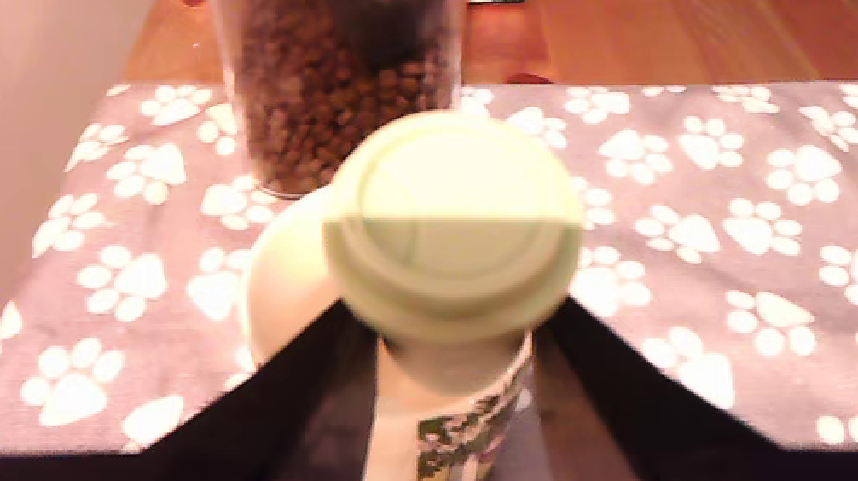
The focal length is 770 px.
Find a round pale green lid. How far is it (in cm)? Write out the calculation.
Position in the image: (454, 214)
Edge pixels: (326, 217), (578, 240)
Size in the image = √((578 − 326)² + (240 − 217)²) = 253 px
Actual size ≈ 3.3 cm
Distance = focal length × actual size ÷ size in the image = 770 × 3.3 ÷ 253 = 10.0 cm
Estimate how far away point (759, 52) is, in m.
0.428
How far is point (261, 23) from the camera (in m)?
0.276
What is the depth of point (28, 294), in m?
0.293
